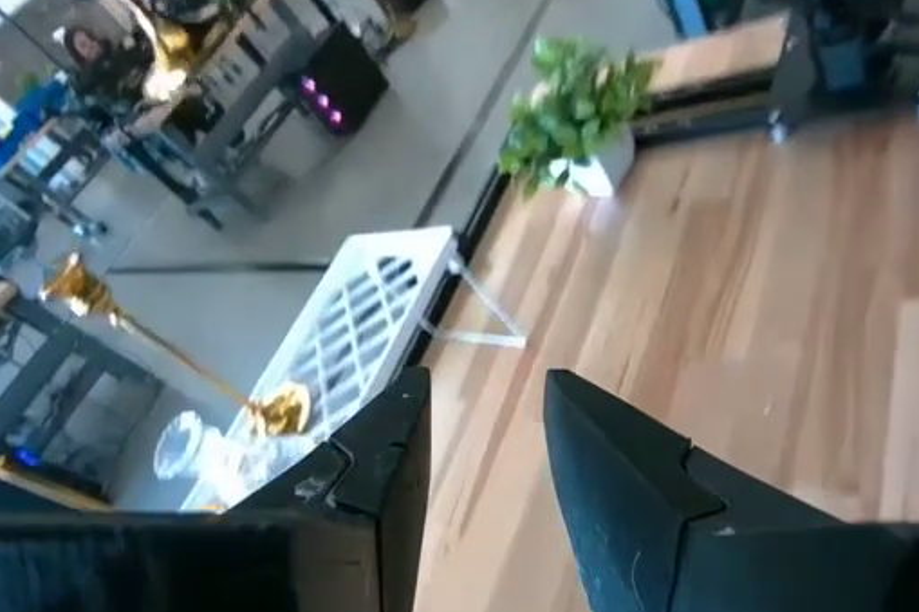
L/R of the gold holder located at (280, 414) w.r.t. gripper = Left.
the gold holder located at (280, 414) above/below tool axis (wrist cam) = 18 cm down.
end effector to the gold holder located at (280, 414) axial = 30 cm.
